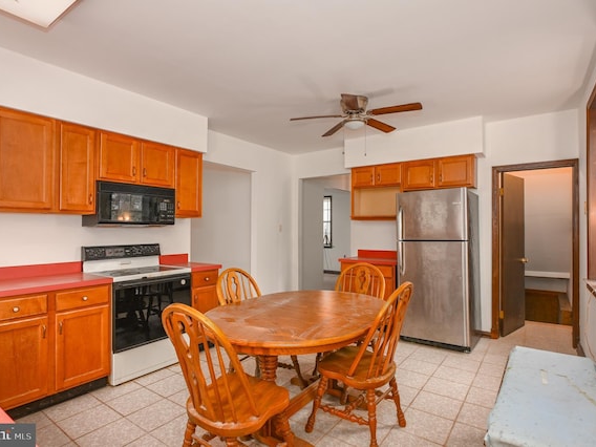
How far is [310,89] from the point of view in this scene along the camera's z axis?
3.15 m

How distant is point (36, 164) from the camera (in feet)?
8.86

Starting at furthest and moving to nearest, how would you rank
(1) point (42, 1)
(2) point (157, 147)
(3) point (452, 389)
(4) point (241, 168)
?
(4) point (241, 168)
(2) point (157, 147)
(3) point (452, 389)
(1) point (42, 1)

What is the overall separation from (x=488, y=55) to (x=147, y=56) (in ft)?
8.12

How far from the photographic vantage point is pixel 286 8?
2.05 meters

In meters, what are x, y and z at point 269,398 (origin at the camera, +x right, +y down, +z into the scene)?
(-0.14, 0.84, 1.72)

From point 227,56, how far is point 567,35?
7.47ft

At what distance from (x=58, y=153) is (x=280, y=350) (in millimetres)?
2423

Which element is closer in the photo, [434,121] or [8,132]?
[8,132]

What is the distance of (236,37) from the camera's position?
7.71ft

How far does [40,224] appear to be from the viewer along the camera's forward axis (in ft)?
9.68

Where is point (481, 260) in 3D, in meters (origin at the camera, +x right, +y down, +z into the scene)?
(2.16, 0.44, 4.19)

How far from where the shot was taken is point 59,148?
9.24ft

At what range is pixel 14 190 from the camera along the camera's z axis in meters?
2.59

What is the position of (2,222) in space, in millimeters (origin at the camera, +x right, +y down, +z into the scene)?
(-2271, -4, 2747)

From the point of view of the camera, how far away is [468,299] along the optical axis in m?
3.65

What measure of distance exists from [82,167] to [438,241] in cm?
344

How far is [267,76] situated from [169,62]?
75 cm

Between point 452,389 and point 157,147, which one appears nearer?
point 452,389

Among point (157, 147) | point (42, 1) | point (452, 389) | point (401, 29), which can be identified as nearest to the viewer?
point (42, 1)

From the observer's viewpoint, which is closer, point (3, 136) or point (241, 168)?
point (3, 136)

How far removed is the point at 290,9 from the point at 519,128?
10.5ft

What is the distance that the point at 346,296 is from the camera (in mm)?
2749
